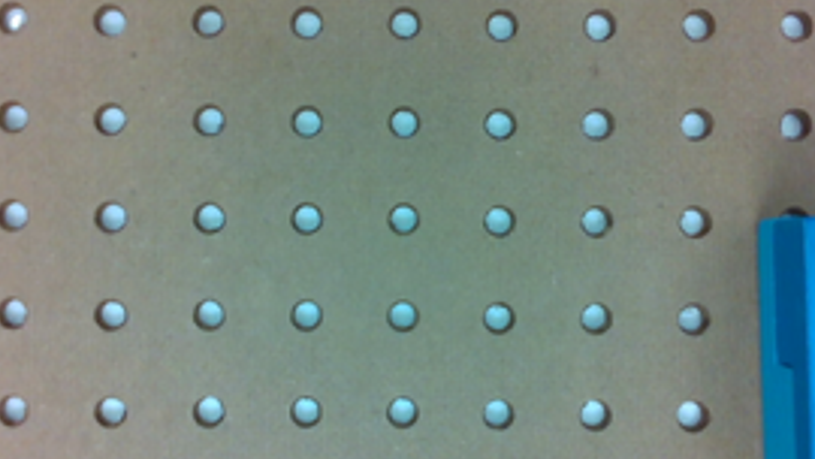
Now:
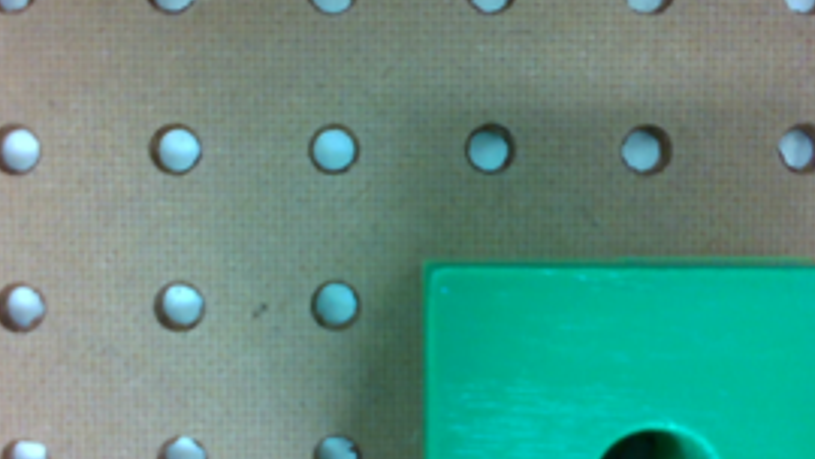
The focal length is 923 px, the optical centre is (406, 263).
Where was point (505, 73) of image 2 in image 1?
out of view
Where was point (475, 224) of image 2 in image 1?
out of view
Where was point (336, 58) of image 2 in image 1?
[308, 454]
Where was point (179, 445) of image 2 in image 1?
out of view
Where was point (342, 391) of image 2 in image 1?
out of view
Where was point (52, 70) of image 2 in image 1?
out of view
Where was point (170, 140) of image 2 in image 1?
out of view
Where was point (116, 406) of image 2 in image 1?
out of view
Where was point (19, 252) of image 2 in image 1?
out of view
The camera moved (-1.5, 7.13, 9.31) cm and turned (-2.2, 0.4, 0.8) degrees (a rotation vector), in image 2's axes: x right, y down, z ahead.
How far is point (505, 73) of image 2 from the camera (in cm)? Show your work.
Match in image 1: out of view, so can't triangulate
Estimated depth: about 14.3 cm
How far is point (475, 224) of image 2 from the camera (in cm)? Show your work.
Match in image 1: out of view, so can't triangulate
Estimated depth: about 14.4 cm
